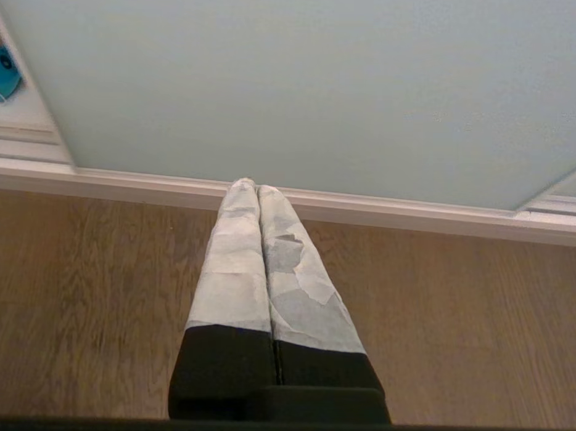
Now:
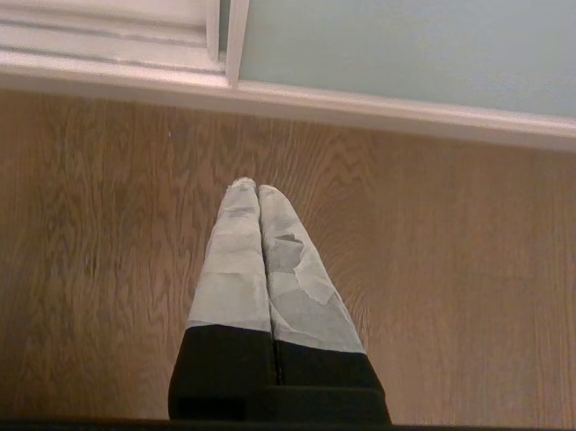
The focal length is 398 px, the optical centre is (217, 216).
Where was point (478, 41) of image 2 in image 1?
[402, 148]
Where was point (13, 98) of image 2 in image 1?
[43, 200]
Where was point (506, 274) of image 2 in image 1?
[473, 346]
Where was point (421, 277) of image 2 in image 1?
[397, 349]
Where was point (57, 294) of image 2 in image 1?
[64, 368]
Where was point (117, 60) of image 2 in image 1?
[130, 169]
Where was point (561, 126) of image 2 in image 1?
[488, 216]
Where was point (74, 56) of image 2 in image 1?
[99, 166]
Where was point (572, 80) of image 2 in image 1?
[481, 178]
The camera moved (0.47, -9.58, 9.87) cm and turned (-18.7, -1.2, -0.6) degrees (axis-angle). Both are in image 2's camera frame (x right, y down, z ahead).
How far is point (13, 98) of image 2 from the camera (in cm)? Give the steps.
Same point in image 1: (43, 200)
Lens distortion: small
With the camera's turn undone = (43, 200) rotated by (18.7, 1.2, 0.6) degrees = (42, 62)
Disparity in y = 62 - 98 = -36 px
Pixels from centre = 62 - 216 = -154 px
Depth = (focal length * move down - pixels from centre * move ahead) / disparity = (398 * (-9.58) - (-154) * 9.87) / (-36) = (-3812.84 - (-1519.98)) / (-36) = -2292.86 / (-36) = 63.7 cm
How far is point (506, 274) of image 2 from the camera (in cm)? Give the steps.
Same point in image 1: (473, 346)
Lens distortion: small
With the camera's turn undone = (473, 346) rotated by (18.7, 1.2, 0.6) degrees = (471, 215)
Disparity in y = 215 - 274 = -59 px
Pixels from centre = 215 - 216 = -1 px
Depth = (focal length * move down - pixels from centre * move ahead) / disparity = (398 * (-9.58) - (-1) * 9.87) / (-59) = (-3812.84 - (-9.87)) / (-59) = -3802.97 / (-59) = 64.5 cm
